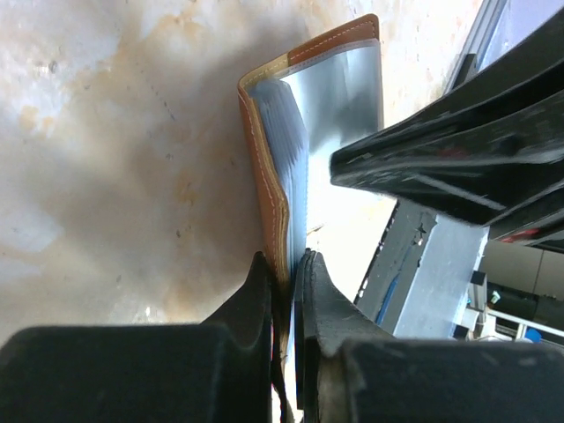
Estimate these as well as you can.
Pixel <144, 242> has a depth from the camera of 5.6 inches.
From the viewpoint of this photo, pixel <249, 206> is 7.4 inches away.
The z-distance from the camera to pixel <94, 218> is 5.0 inches.
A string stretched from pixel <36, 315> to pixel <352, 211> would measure 8.2 inches.
